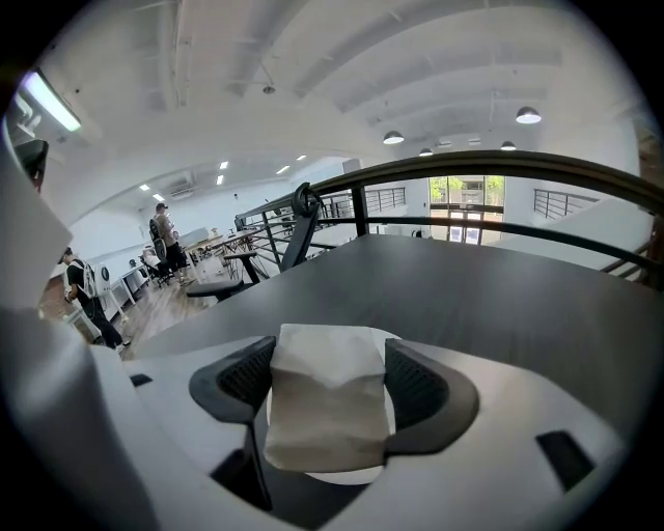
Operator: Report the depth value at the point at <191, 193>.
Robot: Roughly 4.88 m.
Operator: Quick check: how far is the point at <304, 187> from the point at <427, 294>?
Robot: Roughly 0.69 m.
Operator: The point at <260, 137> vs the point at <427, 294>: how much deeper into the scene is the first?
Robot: Roughly 2.47 m.
